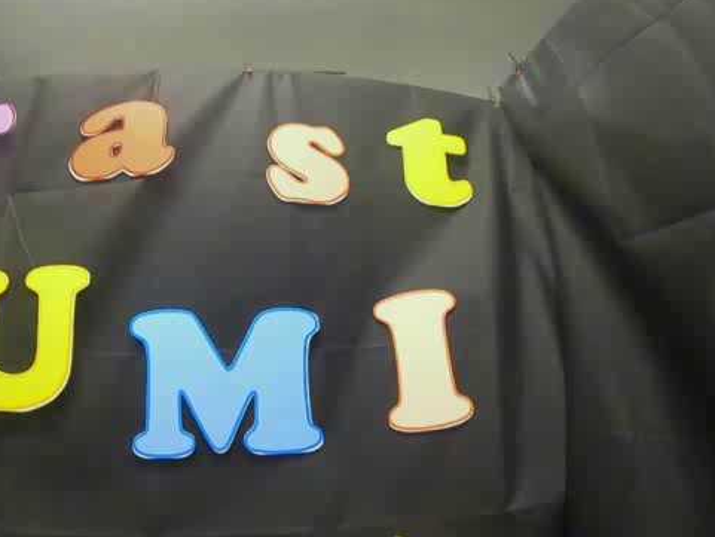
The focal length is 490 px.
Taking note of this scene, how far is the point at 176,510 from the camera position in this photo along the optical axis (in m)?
0.672

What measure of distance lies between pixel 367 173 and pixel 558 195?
423 millimetres

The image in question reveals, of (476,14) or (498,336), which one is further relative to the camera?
(476,14)

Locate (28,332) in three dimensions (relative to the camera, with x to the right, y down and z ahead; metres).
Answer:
(-0.589, 0.111, 0.732)

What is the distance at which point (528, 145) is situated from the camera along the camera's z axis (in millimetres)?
1122

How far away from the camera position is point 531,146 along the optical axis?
110.9cm

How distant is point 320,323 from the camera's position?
2.824ft

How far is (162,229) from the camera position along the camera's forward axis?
86.6 centimetres

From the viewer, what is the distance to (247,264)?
34.45 inches

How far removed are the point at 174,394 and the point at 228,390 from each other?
0.304 ft

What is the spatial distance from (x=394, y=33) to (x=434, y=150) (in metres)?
1.095

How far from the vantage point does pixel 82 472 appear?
0.658 metres

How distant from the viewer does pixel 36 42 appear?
64.52 inches

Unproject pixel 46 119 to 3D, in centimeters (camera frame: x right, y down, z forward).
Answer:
(-68.0, -43.6, 92.0)

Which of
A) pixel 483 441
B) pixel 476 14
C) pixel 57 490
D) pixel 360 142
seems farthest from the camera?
pixel 476 14

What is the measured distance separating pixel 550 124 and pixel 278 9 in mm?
1336

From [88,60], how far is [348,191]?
1.527 m

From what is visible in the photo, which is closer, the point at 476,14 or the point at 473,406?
the point at 473,406

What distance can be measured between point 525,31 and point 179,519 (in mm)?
2242

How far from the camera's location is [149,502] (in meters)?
0.667

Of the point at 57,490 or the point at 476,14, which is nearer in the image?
the point at 57,490

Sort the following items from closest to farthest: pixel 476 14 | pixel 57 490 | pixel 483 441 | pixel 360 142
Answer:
pixel 57 490 < pixel 483 441 < pixel 360 142 < pixel 476 14

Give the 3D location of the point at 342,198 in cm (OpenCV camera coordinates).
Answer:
(-2.6, -16.3, 98.2)
